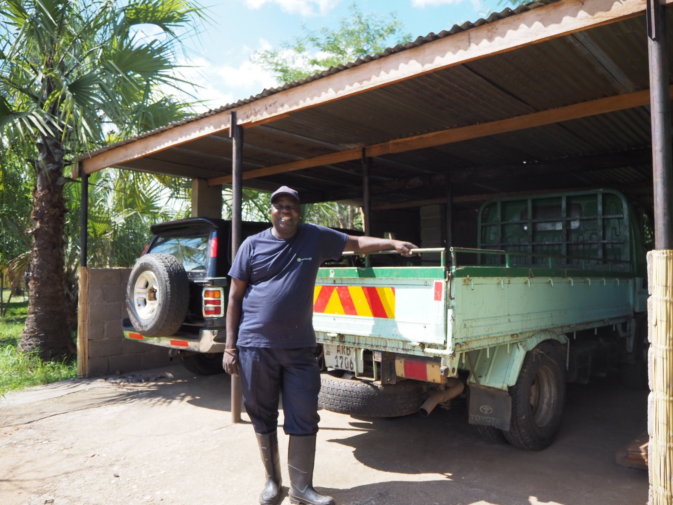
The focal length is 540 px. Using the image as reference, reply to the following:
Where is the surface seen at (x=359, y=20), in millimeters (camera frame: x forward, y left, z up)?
(26344, -1126, 11397)

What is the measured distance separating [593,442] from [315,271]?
9.90 feet

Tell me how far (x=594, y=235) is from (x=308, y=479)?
4.98m

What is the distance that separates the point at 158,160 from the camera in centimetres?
777

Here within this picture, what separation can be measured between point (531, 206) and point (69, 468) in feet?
19.2

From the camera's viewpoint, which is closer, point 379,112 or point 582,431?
point 582,431

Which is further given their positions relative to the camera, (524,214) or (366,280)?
(524,214)

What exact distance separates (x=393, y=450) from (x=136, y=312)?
10.3ft

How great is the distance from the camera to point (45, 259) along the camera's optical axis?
24.5 ft

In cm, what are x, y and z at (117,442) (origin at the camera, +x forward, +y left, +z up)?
(469, 192, -166)

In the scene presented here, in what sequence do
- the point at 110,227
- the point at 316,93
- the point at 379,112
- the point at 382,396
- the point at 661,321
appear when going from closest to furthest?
the point at 661,321 → the point at 382,396 → the point at 316,93 → the point at 379,112 → the point at 110,227

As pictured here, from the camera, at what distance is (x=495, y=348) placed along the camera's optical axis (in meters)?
3.99

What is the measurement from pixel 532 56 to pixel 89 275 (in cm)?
603

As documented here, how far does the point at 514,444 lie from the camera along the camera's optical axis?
431 cm

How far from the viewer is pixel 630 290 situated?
621 cm

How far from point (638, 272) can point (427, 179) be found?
3742 mm

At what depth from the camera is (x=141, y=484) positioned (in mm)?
3783

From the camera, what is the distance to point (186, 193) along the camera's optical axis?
10055mm

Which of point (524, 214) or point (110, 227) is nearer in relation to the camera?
point (524, 214)

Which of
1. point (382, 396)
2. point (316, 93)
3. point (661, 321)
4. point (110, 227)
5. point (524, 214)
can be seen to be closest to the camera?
point (661, 321)

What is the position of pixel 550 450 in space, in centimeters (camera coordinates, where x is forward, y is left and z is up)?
(445, -177, -164)

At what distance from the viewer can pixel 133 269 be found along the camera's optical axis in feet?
19.4

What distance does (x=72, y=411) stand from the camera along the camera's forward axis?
5.62m
